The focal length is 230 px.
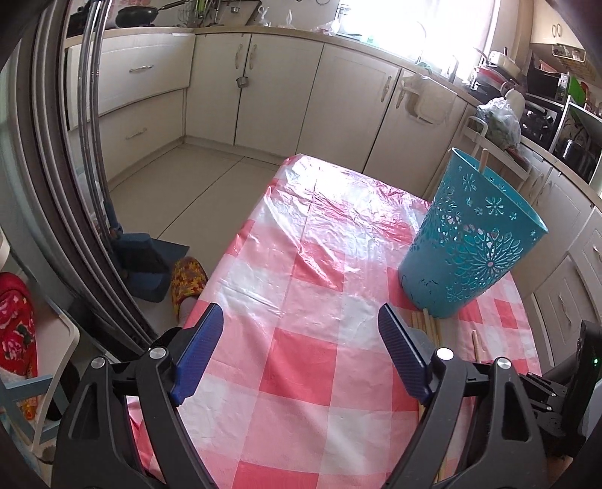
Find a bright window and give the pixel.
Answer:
(406, 26)

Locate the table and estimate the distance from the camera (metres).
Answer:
(301, 301), 0.206 metres

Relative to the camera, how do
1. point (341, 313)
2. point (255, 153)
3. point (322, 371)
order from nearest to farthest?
point (322, 371), point (341, 313), point (255, 153)

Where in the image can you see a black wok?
[137,15]

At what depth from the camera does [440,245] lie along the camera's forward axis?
0.622 feet

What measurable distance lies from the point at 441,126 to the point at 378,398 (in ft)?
3.857

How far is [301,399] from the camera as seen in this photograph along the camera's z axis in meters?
0.141

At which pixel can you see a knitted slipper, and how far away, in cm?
[187, 278], 54.6 cm

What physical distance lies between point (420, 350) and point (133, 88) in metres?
1.197

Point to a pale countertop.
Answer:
(240,29)

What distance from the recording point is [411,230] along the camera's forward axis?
1.118ft

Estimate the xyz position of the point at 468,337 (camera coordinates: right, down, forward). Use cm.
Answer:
(20.7, 11.4, 21.0)

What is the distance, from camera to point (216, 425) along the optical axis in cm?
11.2

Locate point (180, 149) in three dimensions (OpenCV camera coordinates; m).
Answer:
(-0.738, -0.587, 1.217)

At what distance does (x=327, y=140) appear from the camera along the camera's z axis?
42.91 inches

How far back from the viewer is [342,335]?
0.621 feet

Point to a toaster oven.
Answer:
[542, 112]

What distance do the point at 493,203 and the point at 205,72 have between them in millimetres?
1376

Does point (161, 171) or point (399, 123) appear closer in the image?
point (399, 123)

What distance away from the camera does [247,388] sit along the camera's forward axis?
0.139 meters

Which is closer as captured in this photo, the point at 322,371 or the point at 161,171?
the point at 322,371

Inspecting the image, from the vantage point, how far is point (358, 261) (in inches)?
10.31

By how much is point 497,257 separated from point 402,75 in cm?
103.7
